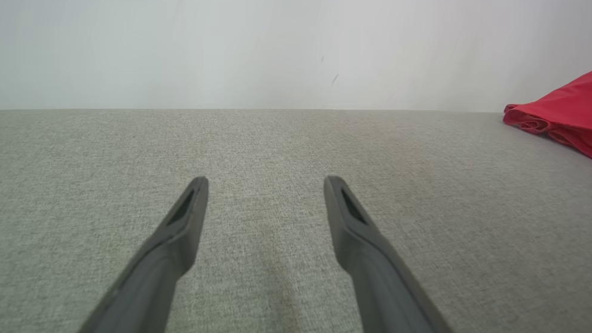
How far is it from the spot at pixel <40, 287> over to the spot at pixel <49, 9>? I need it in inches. The segment joining the spot at pixel <40, 287> and the spot at pixel <49, 9> has a length of 15.9 inches.
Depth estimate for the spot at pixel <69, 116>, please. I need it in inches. The spot at pixel <69, 116> is at a depth of 9.9 inches.
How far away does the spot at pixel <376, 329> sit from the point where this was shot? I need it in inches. The camera sees the spot at pixel <376, 329> at a depth of 2.6 inches.
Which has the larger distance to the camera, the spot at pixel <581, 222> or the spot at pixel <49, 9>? Of the spot at pixel <581, 222> and the spot at pixel <49, 9>, the camera is farther from the spot at pixel <49, 9>.
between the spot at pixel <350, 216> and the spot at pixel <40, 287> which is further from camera Between the spot at pixel <350, 216> and the spot at pixel <40, 287>, the more distant from the lens is the spot at pixel <40, 287>.
